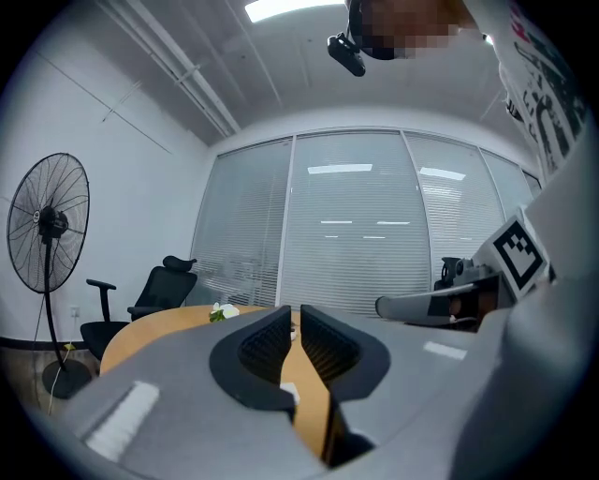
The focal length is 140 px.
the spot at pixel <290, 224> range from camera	112.3 cm
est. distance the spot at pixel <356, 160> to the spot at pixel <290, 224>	81.0 cm
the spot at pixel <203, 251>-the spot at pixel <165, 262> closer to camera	the spot at pixel <165, 262>
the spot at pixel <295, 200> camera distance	115.9 cm
